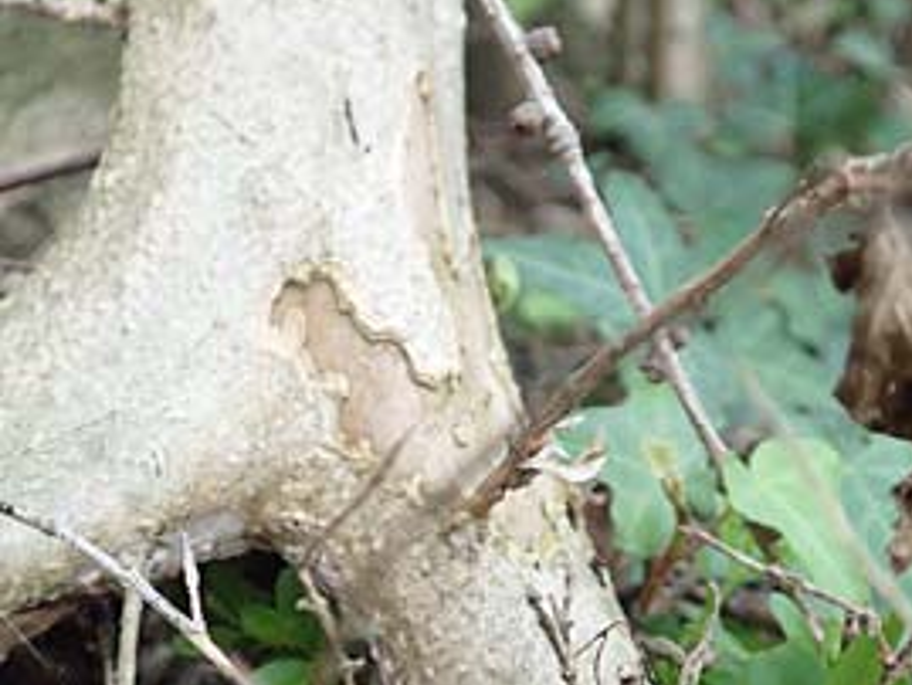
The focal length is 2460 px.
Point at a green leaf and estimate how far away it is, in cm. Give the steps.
Position in the image: (801, 510)
Opposite edges: (761, 442), (862, 601)
Apparent span = sqrt((862 - 761)^2 + (601 - 442)^2) = 188 px
True span ≈ 4.0 cm
Depth = focal length * true span / apparent span = 2460 * 4.0 / 188 = 52.3 cm
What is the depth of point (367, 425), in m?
0.528
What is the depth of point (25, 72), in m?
0.648
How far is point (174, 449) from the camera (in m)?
0.511
